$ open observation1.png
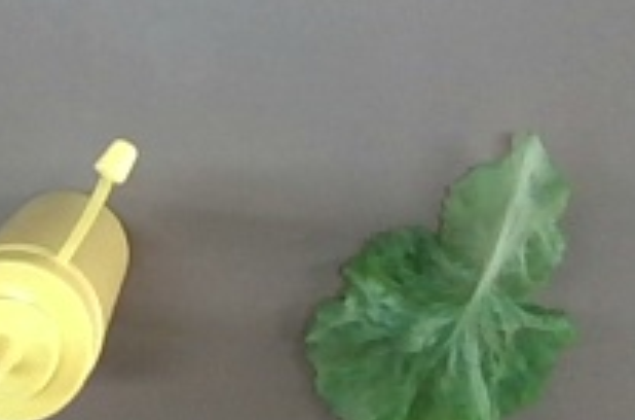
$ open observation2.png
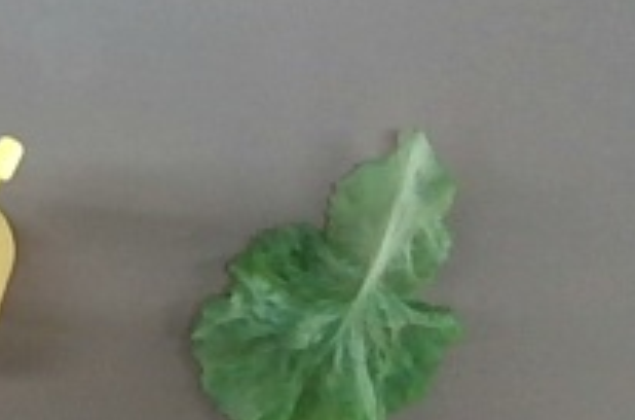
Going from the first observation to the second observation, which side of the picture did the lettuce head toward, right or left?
left
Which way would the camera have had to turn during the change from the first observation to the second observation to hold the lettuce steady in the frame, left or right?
left
